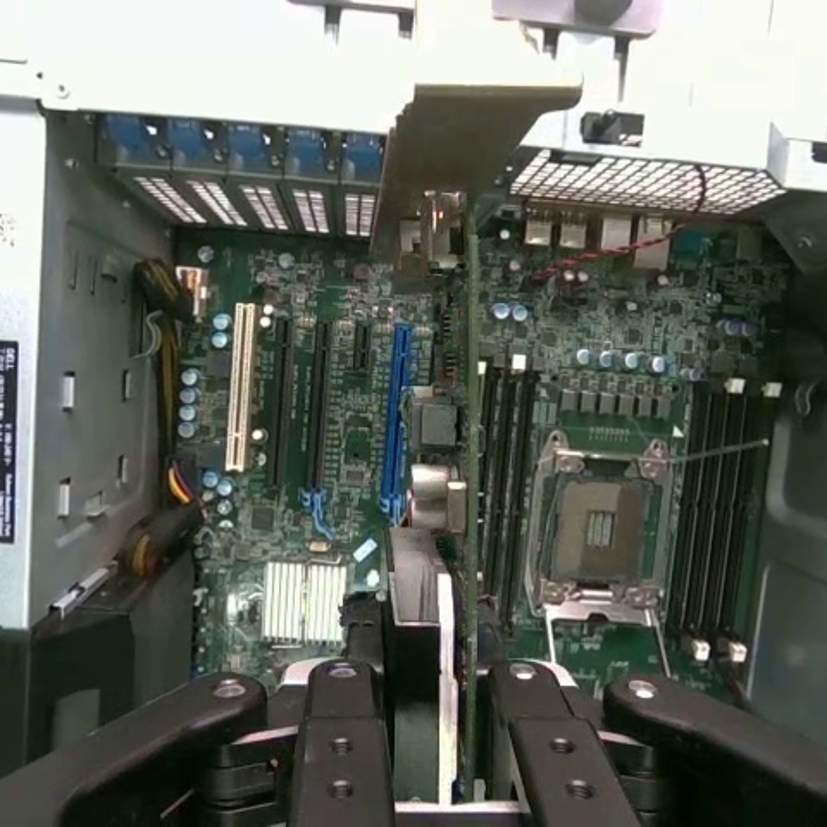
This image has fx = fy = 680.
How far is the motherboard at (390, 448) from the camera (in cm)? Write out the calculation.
Physical size ≈ 31.7 cm
Endpoints: (176, 443), (762, 458)
Size in pixels = √((762 − 176)² + (458 − 443)²) = 586 px
Distance from the camera = focal length × physical size / size in pixels = 680 × 31.7 / 586 = 36.8 cm
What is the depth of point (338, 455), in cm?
36.2
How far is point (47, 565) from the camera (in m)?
0.231
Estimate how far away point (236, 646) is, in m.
0.367
